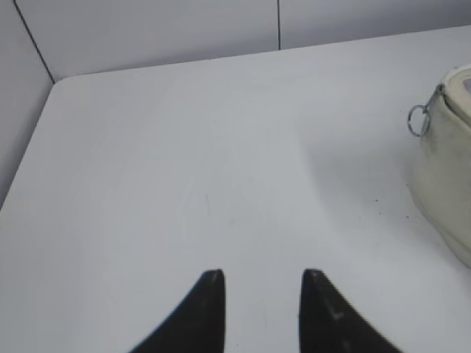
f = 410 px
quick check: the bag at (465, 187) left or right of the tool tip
Easy: right.

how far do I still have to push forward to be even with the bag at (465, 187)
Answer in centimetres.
22.4 centimetres more.

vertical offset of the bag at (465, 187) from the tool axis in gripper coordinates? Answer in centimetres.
The gripper should go 4.7 centimetres down.

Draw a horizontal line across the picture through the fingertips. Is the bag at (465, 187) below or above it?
The bag at (465, 187) appears above the fingertips in the picture.

